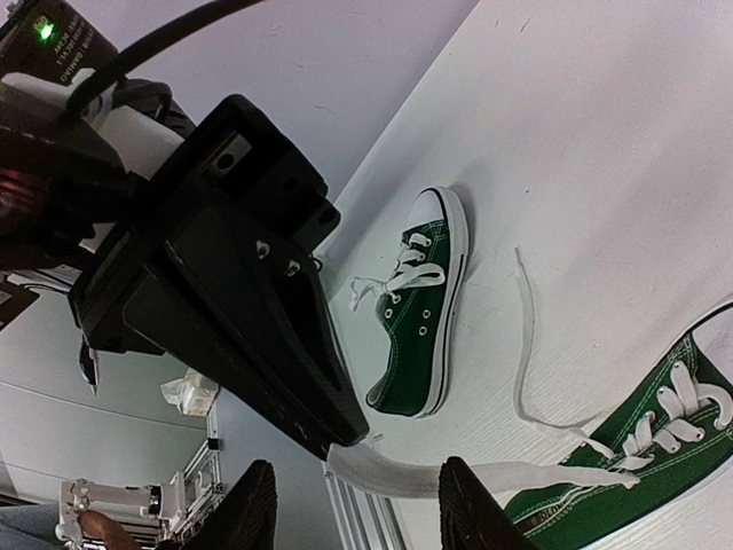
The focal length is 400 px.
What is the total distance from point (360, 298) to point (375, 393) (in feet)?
0.71

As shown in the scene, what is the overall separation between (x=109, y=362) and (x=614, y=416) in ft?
5.78

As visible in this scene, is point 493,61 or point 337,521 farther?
point 493,61

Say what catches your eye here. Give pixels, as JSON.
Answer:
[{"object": "lace", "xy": [424, 472]}]

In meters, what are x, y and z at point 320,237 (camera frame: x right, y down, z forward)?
(-0.015, -0.015, 0.158)

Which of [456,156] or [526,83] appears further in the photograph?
[456,156]

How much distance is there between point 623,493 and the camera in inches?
7.27

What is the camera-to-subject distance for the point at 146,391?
1.56 m

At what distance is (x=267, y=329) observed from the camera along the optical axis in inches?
4.04

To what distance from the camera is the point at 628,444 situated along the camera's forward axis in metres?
0.18

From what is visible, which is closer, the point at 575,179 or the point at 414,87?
the point at 575,179

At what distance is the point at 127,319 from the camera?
0.10 metres

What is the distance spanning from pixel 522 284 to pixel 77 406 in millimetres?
1901

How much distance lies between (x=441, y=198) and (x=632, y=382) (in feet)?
0.90

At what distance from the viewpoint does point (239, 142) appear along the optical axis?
0.382 feet

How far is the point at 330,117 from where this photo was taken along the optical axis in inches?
25.02

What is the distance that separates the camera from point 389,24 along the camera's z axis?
55.2 centimetres

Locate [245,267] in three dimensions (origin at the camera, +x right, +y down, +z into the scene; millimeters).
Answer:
(-30, -2, 103)
